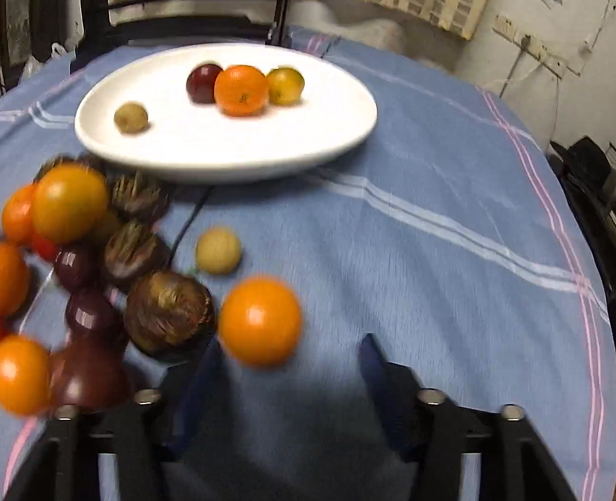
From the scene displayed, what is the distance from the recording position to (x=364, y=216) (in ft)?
0.607

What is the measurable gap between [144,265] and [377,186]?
0.530ft

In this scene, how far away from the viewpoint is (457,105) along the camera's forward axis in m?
0.377

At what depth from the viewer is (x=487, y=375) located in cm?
13.3

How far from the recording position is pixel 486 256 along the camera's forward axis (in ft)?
0.620

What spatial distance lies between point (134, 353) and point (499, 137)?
46.8 cm

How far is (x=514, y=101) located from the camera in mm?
790

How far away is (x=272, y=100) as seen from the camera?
0.237m

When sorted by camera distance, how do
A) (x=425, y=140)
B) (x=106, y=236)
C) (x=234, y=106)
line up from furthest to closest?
(x=425, y=140) > (x=234, y=106) > (x=106, y=236)

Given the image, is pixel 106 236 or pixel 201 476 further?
pixel 106 236

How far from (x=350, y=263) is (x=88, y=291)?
0.134 meters

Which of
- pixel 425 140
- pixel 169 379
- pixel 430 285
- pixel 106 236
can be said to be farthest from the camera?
pixel 425 140

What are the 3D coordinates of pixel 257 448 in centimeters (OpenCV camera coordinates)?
(-1.9, 7.9, 9.7)

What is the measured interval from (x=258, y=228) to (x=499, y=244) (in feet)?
0.611

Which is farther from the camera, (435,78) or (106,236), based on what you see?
(435,78)

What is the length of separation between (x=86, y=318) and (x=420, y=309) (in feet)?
0.544

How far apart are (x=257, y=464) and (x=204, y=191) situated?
15.4 centimetres

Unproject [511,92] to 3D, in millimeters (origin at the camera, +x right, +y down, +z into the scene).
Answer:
(759, -591, 767)

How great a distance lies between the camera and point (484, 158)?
0.282 m

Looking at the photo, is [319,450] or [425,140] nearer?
[319,450]

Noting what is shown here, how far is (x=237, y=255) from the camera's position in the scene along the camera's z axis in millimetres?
136

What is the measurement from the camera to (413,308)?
151 mm

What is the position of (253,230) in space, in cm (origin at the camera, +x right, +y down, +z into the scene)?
(-3.0, -1.2, 16.2)
